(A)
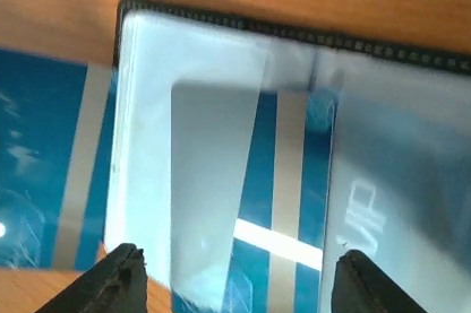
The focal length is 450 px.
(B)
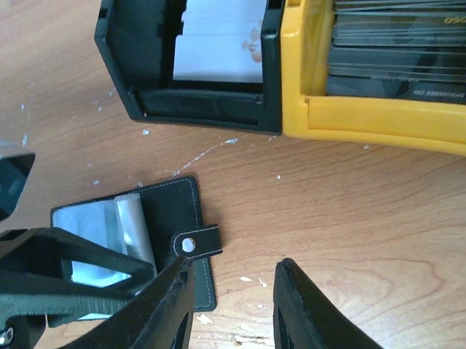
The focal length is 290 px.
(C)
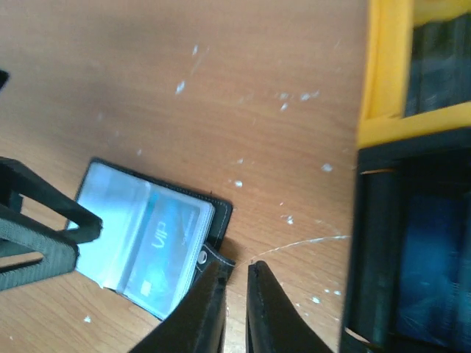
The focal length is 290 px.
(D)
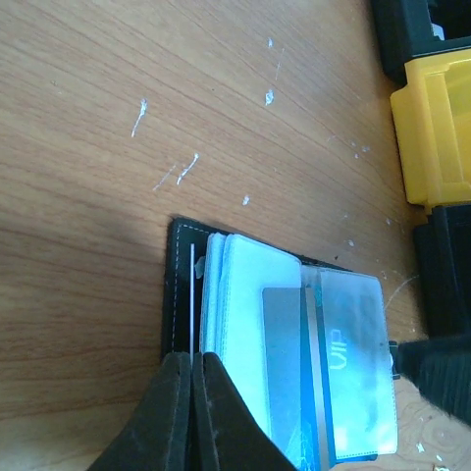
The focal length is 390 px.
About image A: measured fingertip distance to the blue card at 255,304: 5 cm
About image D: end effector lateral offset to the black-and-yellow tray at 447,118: 20 cm right
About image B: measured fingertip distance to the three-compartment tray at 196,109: 13 cm
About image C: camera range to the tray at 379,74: 17 cm
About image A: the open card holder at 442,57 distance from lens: 11 cm
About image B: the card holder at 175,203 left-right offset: 5 cm left
